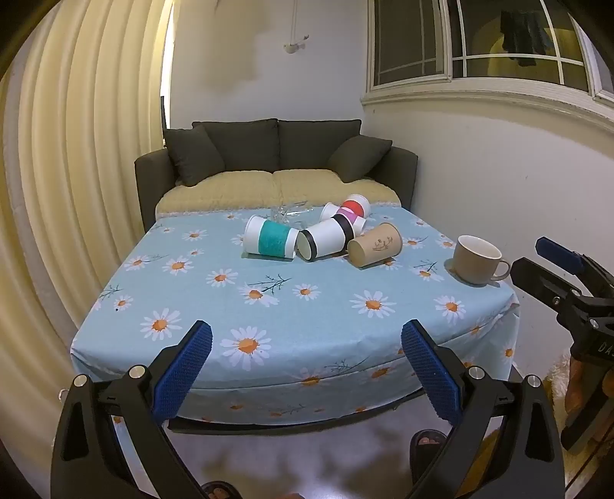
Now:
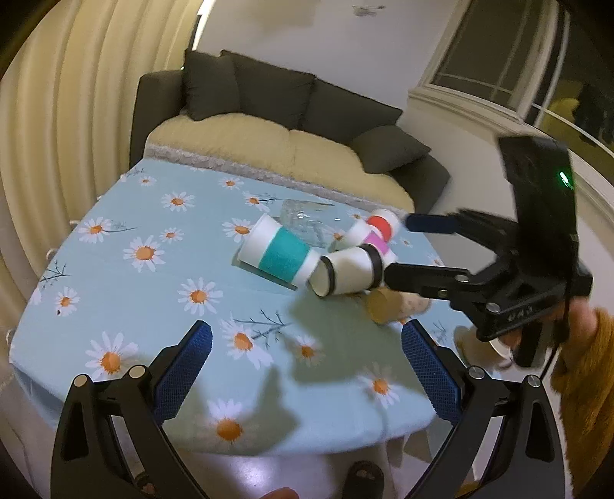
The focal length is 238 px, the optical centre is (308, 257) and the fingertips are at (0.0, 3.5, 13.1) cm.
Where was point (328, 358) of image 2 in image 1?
[323, 293]
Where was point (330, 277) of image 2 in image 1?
[311, 243]
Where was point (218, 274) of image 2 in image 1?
[233, 264]
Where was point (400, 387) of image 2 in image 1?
[393, 303]
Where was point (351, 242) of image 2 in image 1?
[325, 218]
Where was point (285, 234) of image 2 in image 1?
[270, 223]
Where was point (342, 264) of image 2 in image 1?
[319, 232]
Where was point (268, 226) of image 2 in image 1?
[257, 221]
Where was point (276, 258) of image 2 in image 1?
[268, 239]
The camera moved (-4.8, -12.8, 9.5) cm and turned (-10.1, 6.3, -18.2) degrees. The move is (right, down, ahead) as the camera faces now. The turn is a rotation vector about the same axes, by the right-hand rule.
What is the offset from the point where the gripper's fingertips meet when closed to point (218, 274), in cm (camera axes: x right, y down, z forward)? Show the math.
Match in image 1: (233, 264)
Lens distortion: small
With the camera's turn undone = (233, 264) rotated by (10.1, -6.3, 18.2) degrees = (210, 192)
Parallax in y = 192 - 274 = -82 px
Pixels from centre = 192 - 257 = -65 px
Depth = (focal length * move down - pixels from centre * move ahead) / parallax = (238 * (-12.8) - (-65) * 9.5) / (-82) = (-3046.4 - (-617.5)) / (-82) = -2428.9 / (-82) = 29.6 cm
Right of the camera: about -11.8 cm
Down from the camera: about 2.3 cm
From the fingertips = (right, down, depth) - fingertips = (-11.8, 2.3, 29.6) - (0.0, 3.5, 13.1) = (-11.8, -1.2, 16.5) cm
Between the fingers? no
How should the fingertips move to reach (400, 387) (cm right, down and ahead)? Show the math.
Match in image 1: (393, 303)
Lens distortion: too large to triangulate
Depth: about 25.8 cm
Right of the camera: about 11.9 cm
Down from the camera: about 16.9 cm
From the fingertips = (right, down, depth) - fingertips = (11.9, 16.9, 25.8) - (0.0, 3.5, 13.1) = (11.9, 13.4, 12.7) cm
Between the fingers? no
